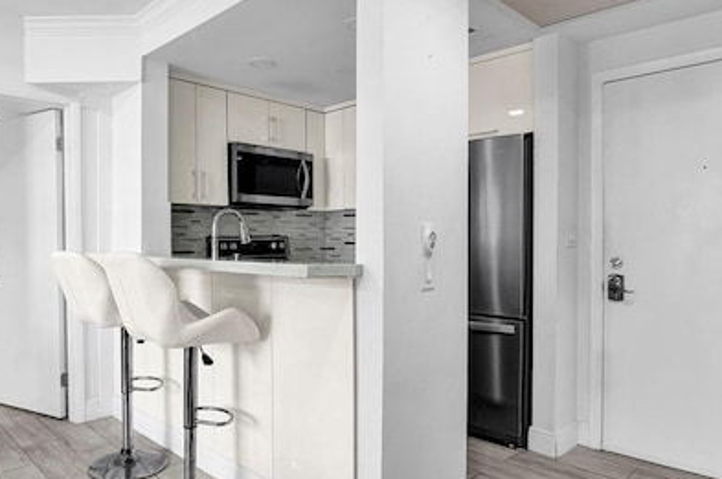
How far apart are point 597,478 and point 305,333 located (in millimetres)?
1760

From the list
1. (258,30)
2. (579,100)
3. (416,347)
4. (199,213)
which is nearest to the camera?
(416,347)

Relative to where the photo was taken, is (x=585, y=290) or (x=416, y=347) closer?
(x=416, y=347)

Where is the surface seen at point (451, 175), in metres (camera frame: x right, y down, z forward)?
(0.35, -0.26, 2.23)

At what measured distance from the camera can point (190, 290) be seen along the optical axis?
2.78m

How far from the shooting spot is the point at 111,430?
127 inches

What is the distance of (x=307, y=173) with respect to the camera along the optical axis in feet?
14.0

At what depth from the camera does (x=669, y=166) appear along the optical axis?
3024mm

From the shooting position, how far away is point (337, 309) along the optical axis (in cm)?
203

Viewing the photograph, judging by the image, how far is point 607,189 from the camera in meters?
3.22

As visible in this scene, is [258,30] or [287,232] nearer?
[258,30]

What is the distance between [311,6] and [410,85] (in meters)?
0.85

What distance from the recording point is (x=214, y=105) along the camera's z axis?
145 inches

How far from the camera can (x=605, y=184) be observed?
3.22 metres

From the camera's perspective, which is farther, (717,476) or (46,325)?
(46,325)

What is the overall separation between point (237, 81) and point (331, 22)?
1.19 metres

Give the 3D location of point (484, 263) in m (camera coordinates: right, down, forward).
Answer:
(0.72, 0.15, 3.29)

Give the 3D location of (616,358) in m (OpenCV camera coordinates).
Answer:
(1.43, 0.68, 3.19)

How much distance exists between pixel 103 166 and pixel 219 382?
1.80 m

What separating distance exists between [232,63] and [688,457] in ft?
11.0

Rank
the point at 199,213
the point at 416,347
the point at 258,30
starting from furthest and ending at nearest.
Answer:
the point at 199,213 > the point at 258,30 > the point at 416,347

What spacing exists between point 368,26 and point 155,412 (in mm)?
2447

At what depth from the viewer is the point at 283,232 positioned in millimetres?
4562
